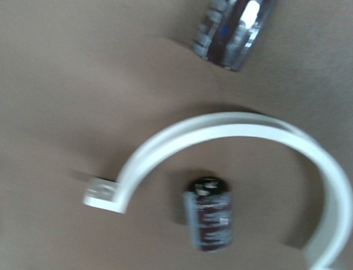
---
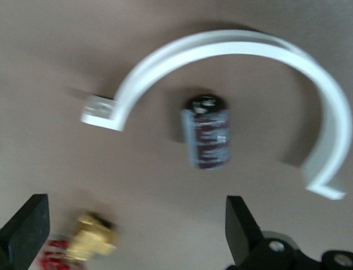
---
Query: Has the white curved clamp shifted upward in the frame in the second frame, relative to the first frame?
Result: Yes.
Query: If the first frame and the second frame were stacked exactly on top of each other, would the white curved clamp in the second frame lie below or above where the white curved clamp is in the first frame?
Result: Above.
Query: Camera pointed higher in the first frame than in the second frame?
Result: Yes.
